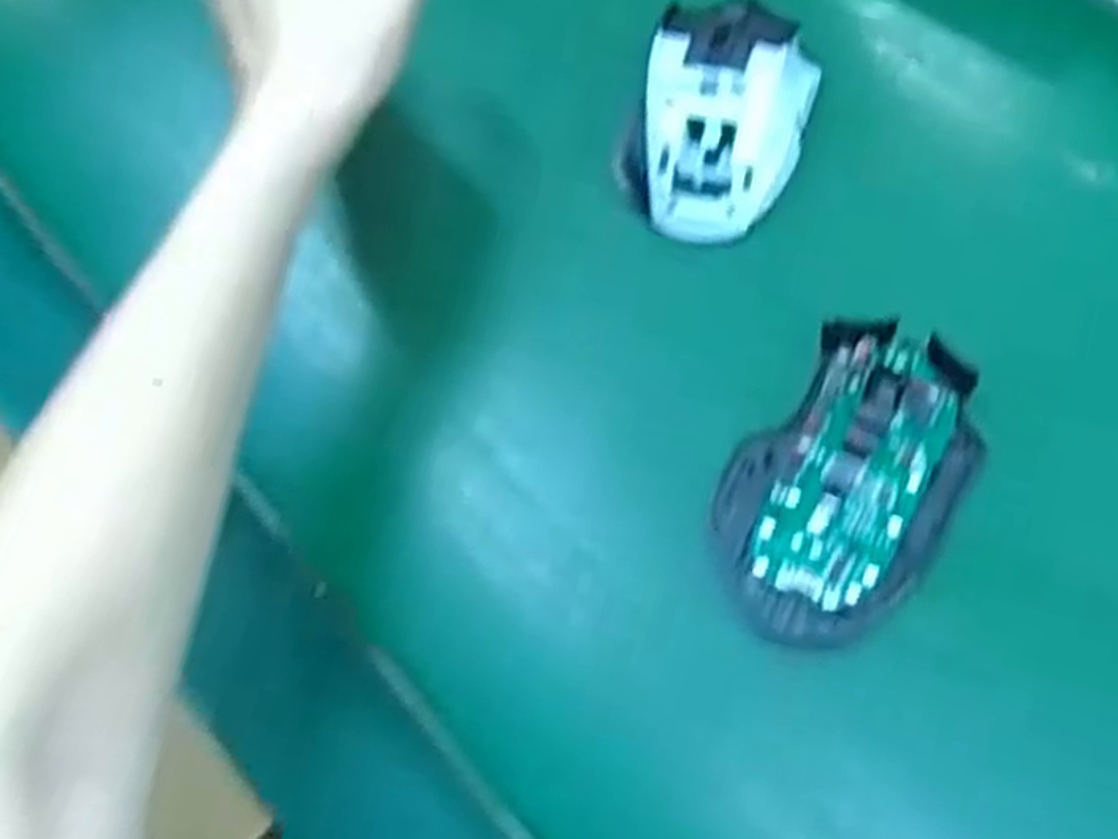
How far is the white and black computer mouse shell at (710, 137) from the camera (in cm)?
46.6
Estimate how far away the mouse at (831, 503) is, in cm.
39.9
